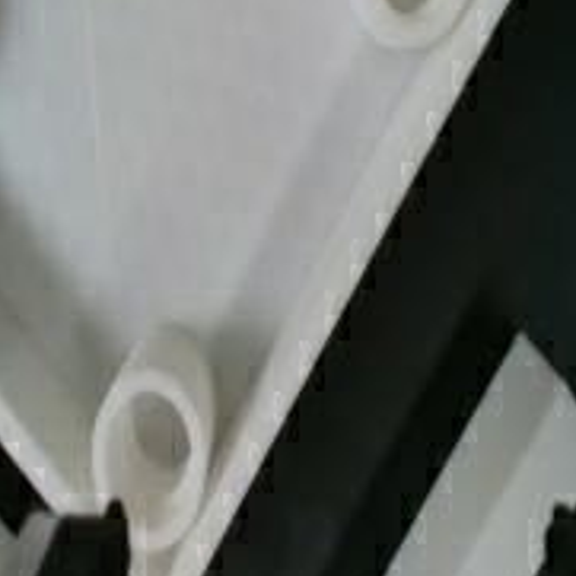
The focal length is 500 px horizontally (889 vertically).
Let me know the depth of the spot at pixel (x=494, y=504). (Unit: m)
~0.159 m

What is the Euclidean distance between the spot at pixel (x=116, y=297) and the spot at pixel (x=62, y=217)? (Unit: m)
~0.022 m

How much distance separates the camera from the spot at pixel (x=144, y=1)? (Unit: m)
~0.157 m

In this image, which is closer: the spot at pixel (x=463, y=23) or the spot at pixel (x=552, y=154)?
the spot at pixel (x=463, y=23)

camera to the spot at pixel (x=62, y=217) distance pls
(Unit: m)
~0.165 m

